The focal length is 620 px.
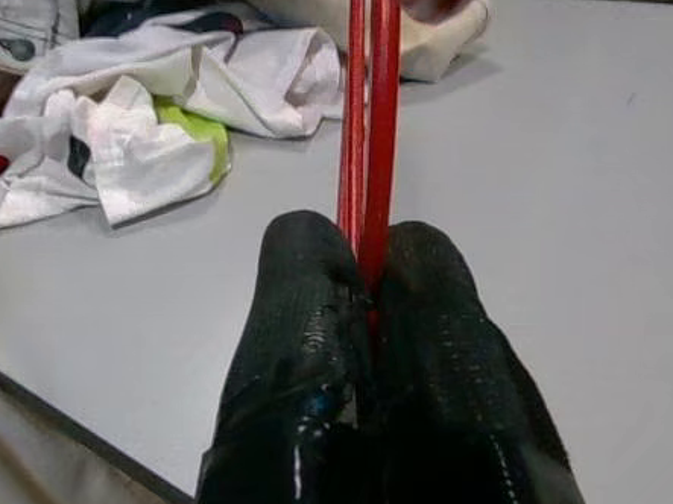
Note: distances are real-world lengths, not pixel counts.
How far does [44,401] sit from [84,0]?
0.970ft

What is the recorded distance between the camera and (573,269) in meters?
0.327

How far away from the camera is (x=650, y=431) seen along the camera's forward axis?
0.252 m

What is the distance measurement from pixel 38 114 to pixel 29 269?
0.114 m

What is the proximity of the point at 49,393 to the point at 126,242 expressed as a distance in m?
0.109

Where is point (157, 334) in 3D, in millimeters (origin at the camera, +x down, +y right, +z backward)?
(40, -88, -300)

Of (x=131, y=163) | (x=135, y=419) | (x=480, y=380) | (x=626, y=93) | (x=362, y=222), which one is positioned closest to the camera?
(x=480, y=380)

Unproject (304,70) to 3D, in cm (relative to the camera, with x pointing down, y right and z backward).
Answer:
(-13.8, -2.5, -45.7)

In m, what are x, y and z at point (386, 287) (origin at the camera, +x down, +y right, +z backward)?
(0.004, 0.006, -0.080)

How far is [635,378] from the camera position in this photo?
0.892 feet

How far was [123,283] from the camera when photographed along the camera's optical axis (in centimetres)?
33.0

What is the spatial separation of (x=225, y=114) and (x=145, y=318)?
0.186 metres

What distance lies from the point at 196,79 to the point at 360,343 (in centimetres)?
41.1

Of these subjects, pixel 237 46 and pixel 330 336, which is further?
pixel 237 46

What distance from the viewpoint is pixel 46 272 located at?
339 mm

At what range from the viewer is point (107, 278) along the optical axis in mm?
333

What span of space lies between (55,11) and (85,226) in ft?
0.564

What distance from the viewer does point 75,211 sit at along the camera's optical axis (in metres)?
0.380

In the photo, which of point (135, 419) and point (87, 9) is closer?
point (135, 419)

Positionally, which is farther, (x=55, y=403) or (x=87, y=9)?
(x=87, y=9)

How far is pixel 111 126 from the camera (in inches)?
14.89

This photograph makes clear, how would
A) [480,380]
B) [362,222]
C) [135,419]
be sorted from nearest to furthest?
[480,380] < [362,222] < [135,419]

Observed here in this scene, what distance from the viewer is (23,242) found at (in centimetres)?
36.0
